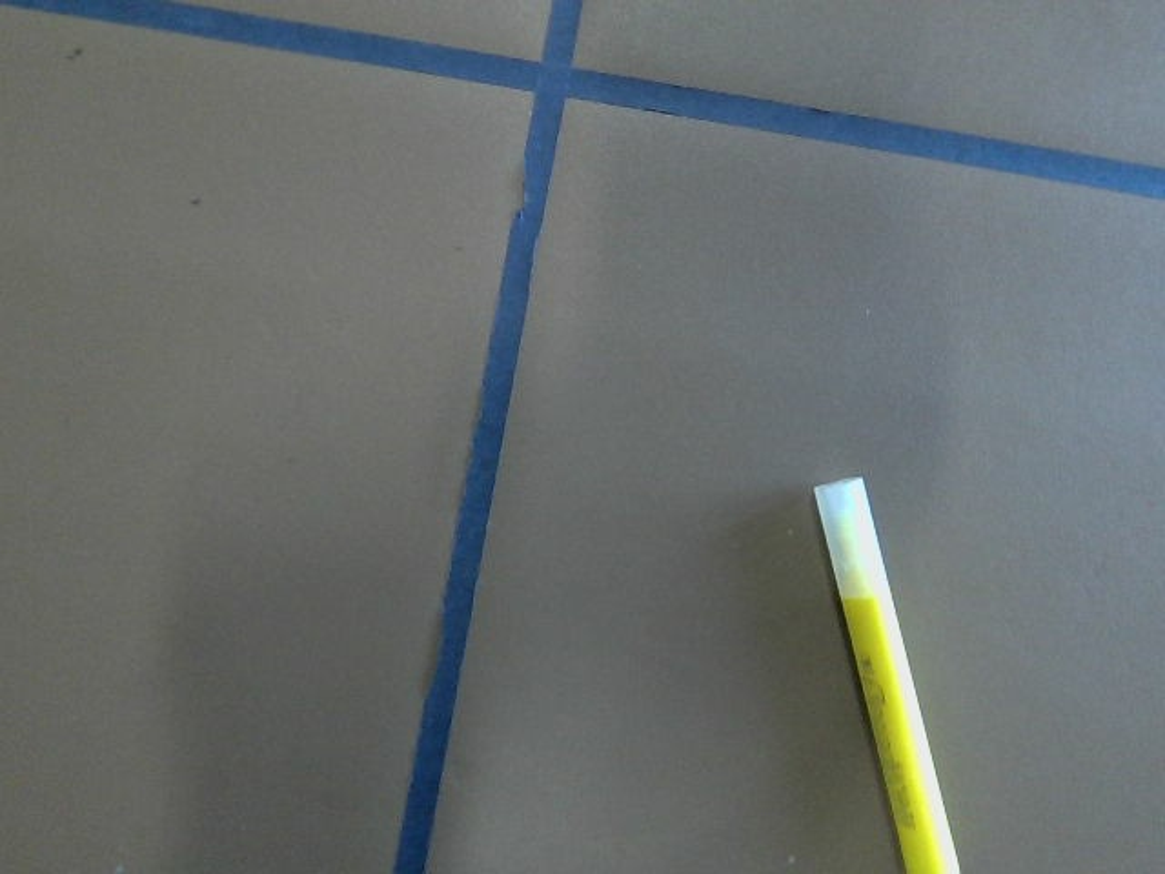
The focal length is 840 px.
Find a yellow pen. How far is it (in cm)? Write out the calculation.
Pixel: (843, 505)
Opposite edges: (862, 685), (910, 674)
Span in pixels = √((910 - 862)² + (685 - 674)²) = 49 px
True span ≈ 1.5 cm
Distance from the camera = focal length × true span / span in pixels = 840 × 1.5 / 49 = 25.7 cm
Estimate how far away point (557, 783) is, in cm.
27.1
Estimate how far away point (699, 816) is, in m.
0.270
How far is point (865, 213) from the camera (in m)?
0.276
